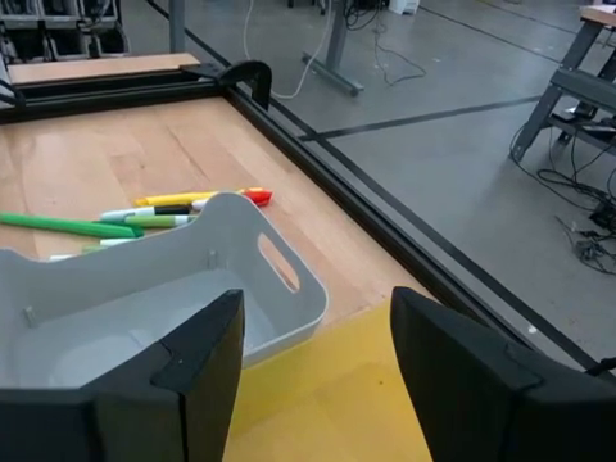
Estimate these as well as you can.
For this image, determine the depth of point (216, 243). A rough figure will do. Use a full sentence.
Seen from the camera, point (216, 243) lies at a depth of 0.3m.

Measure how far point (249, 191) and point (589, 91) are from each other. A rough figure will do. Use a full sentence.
A straight line from point (249, 191) to point (589, 91) would be 2.4m long.

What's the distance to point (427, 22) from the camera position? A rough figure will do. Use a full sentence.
The camera sees point (427, 22) at a depth of 4.6m.

